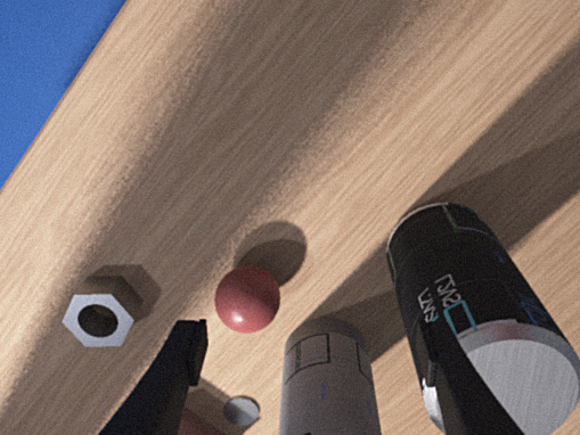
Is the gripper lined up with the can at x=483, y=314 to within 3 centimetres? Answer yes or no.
no
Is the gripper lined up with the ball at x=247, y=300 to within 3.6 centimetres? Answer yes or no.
no
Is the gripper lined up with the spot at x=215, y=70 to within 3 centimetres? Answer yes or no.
no
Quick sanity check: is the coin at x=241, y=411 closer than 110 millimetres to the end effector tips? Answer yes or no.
no
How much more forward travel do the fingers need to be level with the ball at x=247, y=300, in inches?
To be level with the ball at x=247, y=300, the gripper must still advance 4.8 inches.
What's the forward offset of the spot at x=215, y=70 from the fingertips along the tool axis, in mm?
Only counting the approach direction, the spot at x=215, y=70 is forward of the fingertip plane by 161 millimetres.
